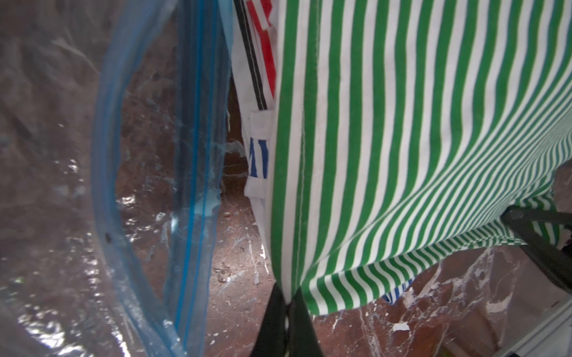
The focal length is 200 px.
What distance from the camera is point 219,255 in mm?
140

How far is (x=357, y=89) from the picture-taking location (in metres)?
0.097

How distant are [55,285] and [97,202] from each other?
1.87 inches

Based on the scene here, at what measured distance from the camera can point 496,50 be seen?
0.349 feet

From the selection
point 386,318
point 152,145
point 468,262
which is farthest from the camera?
point 468,262

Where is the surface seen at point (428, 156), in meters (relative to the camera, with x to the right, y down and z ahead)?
(0.079, -0.012, 0.113)

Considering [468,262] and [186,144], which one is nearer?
[186,144]

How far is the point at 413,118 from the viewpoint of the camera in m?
0.105

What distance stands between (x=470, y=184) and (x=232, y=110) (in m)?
0.180

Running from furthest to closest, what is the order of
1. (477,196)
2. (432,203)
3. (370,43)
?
1. (477,196)
2. (432,203)
3. (370,43)

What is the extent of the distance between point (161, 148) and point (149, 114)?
18 mm

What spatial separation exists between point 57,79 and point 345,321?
25.9 cm

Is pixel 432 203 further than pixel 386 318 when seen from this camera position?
No

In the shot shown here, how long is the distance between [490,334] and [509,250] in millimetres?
123

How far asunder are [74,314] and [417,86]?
0.724 ft

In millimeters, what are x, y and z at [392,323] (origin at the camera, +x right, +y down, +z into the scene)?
(113, 146, 218)

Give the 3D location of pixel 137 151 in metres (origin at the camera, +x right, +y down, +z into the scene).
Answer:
(-0.083, -0.014, 0.113)

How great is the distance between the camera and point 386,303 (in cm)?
20.9

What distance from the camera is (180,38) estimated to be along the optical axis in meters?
0.111

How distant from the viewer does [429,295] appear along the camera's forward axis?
0.762 feet

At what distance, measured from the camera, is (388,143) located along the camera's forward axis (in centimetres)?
10.4

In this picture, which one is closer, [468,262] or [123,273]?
[123,273]

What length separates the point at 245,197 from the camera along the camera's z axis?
0.139 metres
